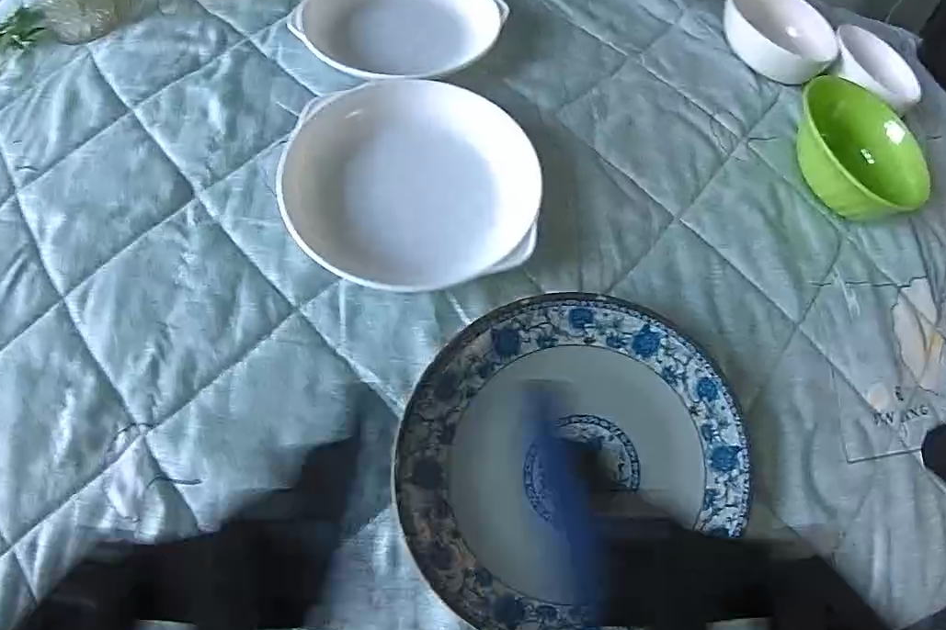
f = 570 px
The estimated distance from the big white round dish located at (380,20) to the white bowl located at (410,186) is 16 cm.
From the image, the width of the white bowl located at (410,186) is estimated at 15 cm.
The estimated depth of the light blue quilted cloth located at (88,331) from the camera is 27 cm.
